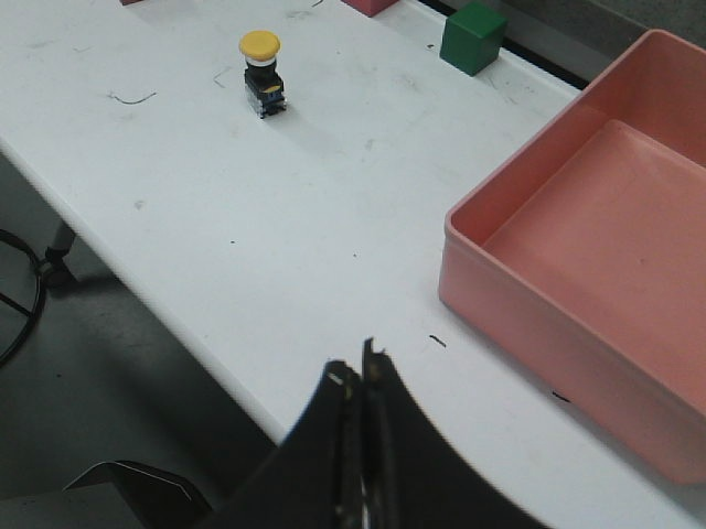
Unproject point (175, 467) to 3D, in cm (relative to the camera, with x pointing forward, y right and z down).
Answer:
(108.6, -34.5, 42.9)

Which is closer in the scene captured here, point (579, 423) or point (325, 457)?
point (325, 457)

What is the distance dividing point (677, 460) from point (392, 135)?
0.364 metres

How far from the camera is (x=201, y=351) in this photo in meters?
0.420

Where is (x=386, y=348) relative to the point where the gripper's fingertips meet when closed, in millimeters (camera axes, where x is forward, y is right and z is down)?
(309, 26, 44)

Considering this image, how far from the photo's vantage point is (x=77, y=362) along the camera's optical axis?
47.13 inches

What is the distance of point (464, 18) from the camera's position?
1.901 ft

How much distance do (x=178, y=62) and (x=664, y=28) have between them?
0.487m

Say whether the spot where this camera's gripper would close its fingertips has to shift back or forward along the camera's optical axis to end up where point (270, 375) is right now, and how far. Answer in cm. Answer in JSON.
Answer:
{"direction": "forward", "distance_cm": 29.3}

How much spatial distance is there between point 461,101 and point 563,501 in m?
0.392

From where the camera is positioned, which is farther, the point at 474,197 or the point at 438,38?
the point at 438,38

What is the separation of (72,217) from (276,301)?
202mm

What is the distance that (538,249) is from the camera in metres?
0.475

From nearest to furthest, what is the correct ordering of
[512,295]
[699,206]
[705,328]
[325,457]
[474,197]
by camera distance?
[325,457], [512,295], [474,197], [705,328], [699,206]

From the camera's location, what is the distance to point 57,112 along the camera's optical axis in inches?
21.57

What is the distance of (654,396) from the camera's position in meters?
0.321

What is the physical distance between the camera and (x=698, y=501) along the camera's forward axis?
36.8cm

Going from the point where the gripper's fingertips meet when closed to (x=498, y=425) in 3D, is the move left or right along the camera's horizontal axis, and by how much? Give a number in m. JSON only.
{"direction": "right", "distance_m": 0.104}

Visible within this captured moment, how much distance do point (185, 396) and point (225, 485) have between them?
8.05 inches

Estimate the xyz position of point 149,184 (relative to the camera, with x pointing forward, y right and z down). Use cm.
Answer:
(50.4, -18.5, -6.2)

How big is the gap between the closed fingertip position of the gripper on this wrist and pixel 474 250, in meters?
0.255

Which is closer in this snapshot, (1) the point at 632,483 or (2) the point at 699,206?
(1) the point at 632,483

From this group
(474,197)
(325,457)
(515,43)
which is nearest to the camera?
(325,457)

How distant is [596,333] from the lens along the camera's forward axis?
0.324 meters

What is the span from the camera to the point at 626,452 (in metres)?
0.385

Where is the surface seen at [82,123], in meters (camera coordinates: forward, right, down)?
(0.541, -0.264, -0.126)

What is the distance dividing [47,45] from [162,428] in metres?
0.790
